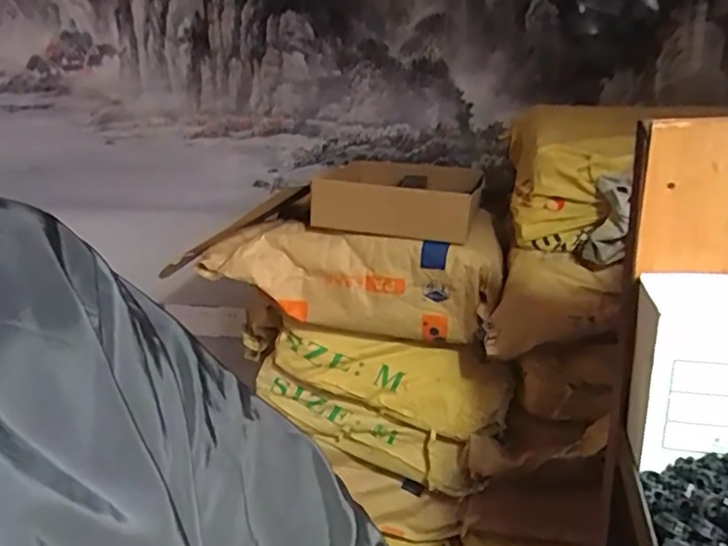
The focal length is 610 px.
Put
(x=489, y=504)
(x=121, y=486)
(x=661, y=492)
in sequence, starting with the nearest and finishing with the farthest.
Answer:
1. (x=121, y=486)
2. (x=661, y=492)
3. (x=489, y=504)

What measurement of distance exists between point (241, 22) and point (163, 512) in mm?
1521

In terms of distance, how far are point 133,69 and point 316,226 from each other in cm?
88.0

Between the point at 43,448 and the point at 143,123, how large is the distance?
1674mm

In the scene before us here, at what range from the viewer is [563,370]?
39.42 inches

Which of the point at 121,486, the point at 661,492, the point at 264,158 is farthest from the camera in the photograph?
the point at 264,158

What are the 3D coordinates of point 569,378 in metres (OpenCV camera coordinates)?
(0.339, 0.173, 1.001)

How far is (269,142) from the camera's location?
5.334 feet

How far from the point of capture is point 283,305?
1.08m

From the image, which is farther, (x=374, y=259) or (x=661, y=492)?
(x=374, y=259)

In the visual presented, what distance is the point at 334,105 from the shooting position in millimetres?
1524

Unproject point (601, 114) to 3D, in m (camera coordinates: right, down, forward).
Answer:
(0.463, -0.310, 1.183)

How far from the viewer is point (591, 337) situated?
954 mm

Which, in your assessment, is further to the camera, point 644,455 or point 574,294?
point 574,294

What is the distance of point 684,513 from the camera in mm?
435

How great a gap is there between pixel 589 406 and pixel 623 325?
168mm

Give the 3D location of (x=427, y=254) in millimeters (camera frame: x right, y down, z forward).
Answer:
(106, -30, 1017)

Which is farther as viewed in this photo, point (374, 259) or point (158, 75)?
point (158, 75)

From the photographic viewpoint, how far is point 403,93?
150.0 cm

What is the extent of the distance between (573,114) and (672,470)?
0.93 metres

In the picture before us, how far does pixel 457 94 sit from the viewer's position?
4.720 feet

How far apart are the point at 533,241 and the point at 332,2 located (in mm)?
799

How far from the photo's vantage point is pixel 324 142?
156.9 cm
